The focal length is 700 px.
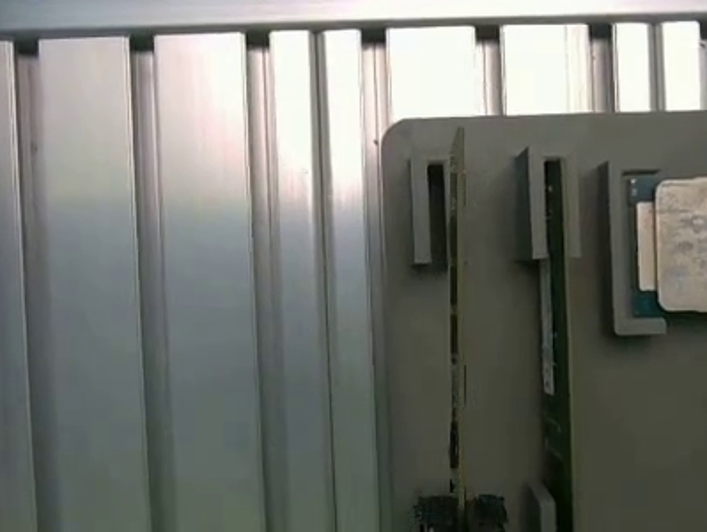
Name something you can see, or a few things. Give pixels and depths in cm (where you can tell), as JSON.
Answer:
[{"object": "ram", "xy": [456, 298]}, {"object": "ribbed aluminium table", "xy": [172, 350], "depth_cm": 24.7}]

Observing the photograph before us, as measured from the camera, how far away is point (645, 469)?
22.5 centimetres

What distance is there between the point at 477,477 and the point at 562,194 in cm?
9.8

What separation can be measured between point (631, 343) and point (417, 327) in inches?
2.84

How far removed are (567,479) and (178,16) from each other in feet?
0.660

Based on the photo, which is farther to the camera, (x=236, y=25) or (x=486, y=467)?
(x=236, y=25)

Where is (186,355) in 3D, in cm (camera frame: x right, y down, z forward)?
(-5.7, 3.1, 24.6)

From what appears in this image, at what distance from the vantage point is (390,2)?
0.245m

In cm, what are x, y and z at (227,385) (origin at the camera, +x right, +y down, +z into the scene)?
(-4.3, 4.1, 24.5)

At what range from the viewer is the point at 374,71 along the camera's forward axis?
24.8cm

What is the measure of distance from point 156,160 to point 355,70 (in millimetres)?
76

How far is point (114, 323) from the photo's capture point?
248 millimetres

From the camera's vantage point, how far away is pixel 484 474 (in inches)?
8.98

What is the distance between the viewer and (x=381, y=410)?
0.788 feet

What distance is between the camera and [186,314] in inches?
9.71

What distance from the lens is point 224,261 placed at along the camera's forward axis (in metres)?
0.246

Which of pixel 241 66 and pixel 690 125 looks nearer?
pixel 690 125
